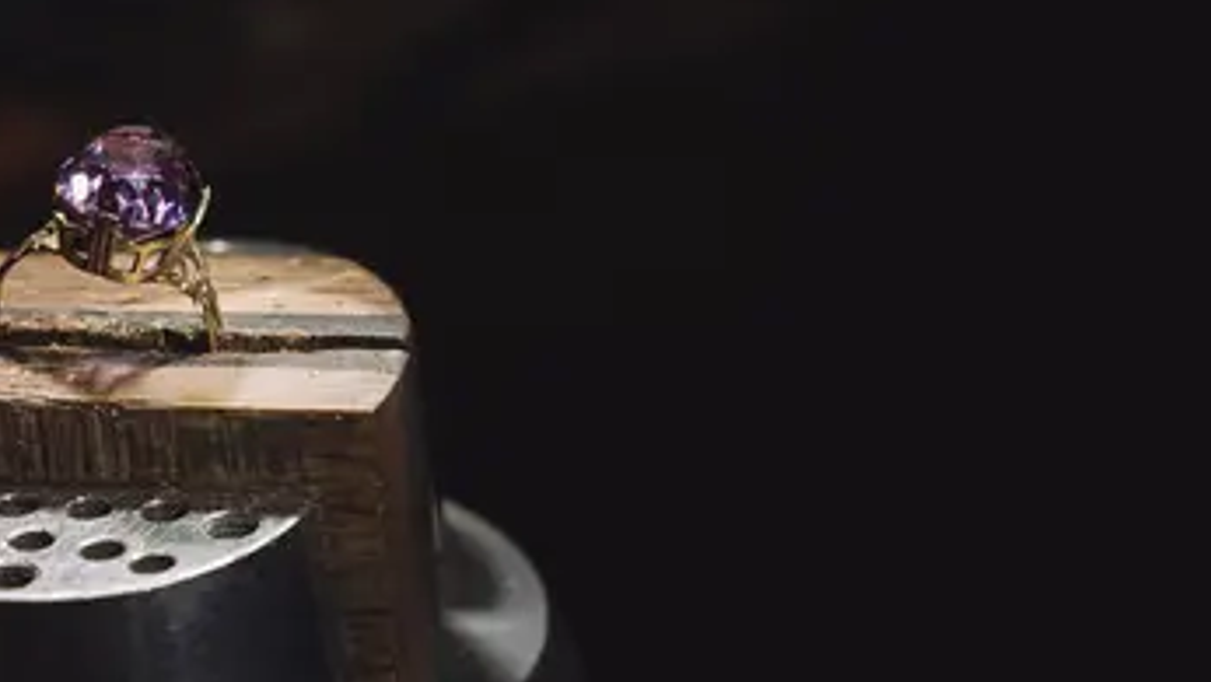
<question>the purple gemstone located at 131,183 how wide</question>
<answer>1.2 cm</answer>
<question>Give the depth of the wooden block located at 106,414 relative to the camera.</question>
<answer>32.2 cm</answer>
